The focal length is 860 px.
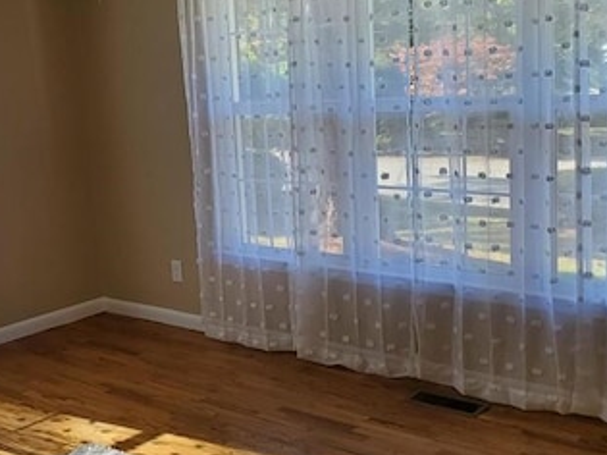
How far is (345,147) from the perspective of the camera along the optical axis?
395 cm

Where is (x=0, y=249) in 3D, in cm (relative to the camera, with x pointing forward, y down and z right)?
(471, 13, -171)

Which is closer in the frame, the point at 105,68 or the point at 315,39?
the point at 315,39

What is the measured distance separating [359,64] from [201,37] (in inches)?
37.2

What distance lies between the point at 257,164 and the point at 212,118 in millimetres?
346

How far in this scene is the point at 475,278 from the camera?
3.71m

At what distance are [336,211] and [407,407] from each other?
963 mm

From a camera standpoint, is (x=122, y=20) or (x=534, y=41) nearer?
(x=534, y=41)

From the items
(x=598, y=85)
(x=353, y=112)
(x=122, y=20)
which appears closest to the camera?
(x=598, y=85)

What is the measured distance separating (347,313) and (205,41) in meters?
1.54

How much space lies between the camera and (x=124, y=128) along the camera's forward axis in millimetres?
4913

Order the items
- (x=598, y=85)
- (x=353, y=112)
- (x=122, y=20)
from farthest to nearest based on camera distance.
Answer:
(x=122, y=20), (x=353, y=112), (x=598, y=85)

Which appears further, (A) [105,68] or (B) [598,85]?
(A) [105,68]

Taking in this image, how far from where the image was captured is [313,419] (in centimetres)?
359

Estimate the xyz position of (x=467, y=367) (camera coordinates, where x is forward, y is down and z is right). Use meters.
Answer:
(3.79, 0.60, 0.70)

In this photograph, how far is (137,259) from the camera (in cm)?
506

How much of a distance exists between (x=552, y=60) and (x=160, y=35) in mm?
2179

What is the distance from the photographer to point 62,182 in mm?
5015

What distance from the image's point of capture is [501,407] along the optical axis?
12.0ft

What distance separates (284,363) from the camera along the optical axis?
426cm

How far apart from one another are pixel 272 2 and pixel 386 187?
104cm

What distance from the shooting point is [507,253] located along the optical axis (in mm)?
3595

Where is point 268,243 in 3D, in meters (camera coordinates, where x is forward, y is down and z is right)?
(4.36, 0.08, -0.18)
